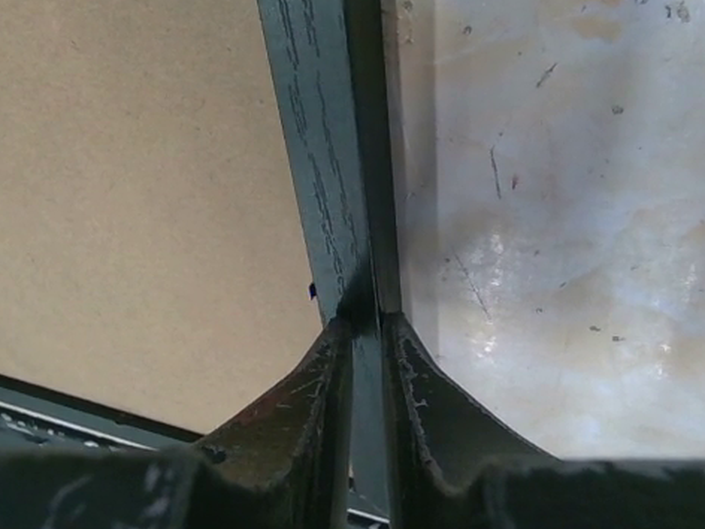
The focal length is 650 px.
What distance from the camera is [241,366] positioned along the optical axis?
0.201 m

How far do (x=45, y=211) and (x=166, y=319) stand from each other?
0.046 m

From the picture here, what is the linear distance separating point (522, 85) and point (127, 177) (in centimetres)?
9.6

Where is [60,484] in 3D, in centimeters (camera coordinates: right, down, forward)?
(-1.4, 1.1, 3.3)

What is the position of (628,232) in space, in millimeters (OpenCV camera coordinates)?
(53, -6, 122)

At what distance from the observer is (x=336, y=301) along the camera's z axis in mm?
145

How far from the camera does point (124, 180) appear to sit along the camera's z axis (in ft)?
0.516

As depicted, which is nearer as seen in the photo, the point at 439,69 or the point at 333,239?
the point at 439,69

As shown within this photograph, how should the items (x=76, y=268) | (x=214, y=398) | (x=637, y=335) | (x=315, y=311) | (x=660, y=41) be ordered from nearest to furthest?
(x=660, y=41)
(x=637, y=335)
(x=315, y=311)
(x=76, y=268)
(x=214, y=398)

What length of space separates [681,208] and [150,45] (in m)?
0.105

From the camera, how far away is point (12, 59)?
0.142 m

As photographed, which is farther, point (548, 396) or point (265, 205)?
point (548, 396)

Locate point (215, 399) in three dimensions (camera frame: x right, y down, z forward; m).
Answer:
(-0.046, 0.045, 0.222)

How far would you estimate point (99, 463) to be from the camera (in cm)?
3.4

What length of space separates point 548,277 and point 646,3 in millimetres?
62

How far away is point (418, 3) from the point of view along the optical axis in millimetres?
104

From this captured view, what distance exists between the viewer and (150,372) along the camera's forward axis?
22.8 centimetres

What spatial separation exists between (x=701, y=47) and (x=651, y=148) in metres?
0.020

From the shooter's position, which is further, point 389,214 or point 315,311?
point 315,311

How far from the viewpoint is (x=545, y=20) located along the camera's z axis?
3.88 inches

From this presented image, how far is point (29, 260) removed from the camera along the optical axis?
20.4cm

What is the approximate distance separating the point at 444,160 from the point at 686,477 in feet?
0.323

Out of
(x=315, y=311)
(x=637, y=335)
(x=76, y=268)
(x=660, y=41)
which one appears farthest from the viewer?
(x=76, y=268)
